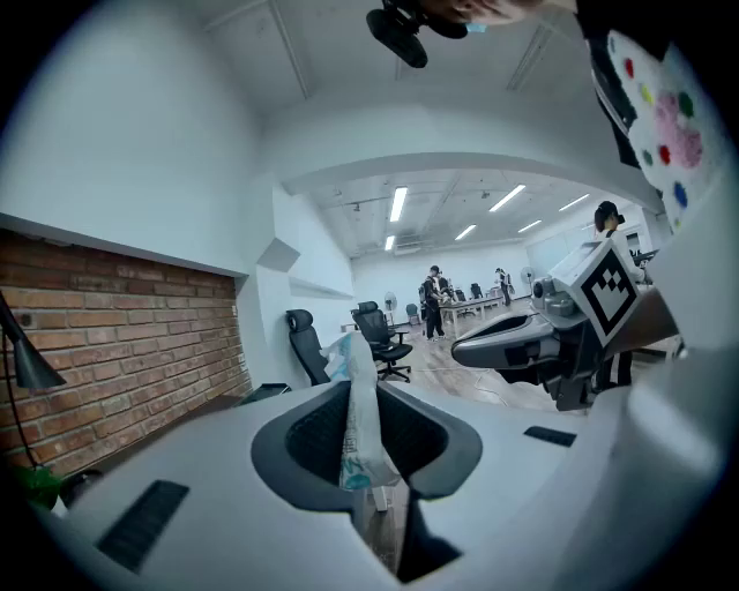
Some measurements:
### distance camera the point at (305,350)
Estimated at 1156 millimeters.

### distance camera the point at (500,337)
Estimated at 148 millimeters.

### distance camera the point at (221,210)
Estimated at 756 millimeters.

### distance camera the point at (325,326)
Estimated at 2860 millimeters.

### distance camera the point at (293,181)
Estimated at 1168 millimeters.

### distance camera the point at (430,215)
Estimated at 4489 millimeters.

